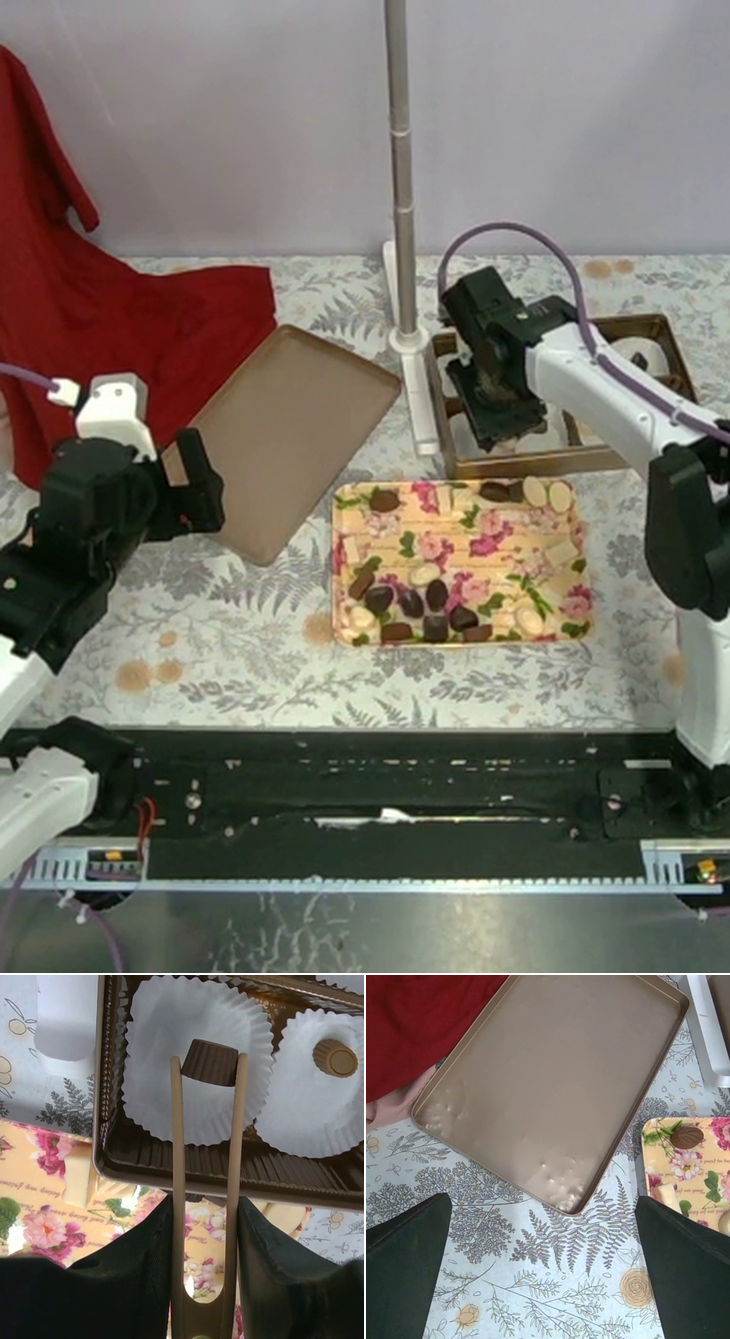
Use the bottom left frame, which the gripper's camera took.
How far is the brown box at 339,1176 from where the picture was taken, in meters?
approximately 0.201 meters

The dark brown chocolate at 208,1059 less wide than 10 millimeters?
no

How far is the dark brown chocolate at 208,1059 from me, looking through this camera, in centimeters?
approximately 14.2 centimeters

